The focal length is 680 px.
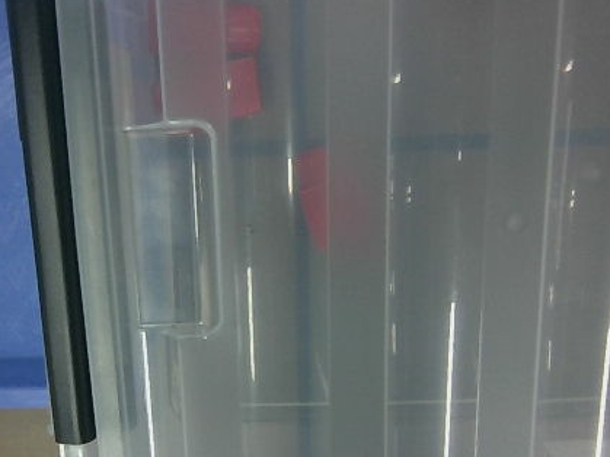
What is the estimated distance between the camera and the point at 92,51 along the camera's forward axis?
0.249m

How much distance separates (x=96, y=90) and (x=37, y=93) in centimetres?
2.2

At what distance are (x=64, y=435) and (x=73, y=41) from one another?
15.5 cm

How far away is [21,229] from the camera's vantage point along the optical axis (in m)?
0.423

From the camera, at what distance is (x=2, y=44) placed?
0.403 meters

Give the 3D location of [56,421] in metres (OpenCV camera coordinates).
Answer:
(-0.102, 0.079, 0.265)

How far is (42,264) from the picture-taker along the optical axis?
253mm

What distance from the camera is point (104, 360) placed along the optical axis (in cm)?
26.8

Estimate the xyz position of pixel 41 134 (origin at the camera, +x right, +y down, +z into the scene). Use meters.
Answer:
(-0.097, -0.035, 0.244)

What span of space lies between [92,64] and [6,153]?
7.77 inches

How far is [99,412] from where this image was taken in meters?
0.270

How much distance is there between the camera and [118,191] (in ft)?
0.868

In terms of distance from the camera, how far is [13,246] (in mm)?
424

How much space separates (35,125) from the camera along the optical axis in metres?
0.244

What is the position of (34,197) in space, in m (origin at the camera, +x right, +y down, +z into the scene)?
(-0.102, -0.012, 0.249)
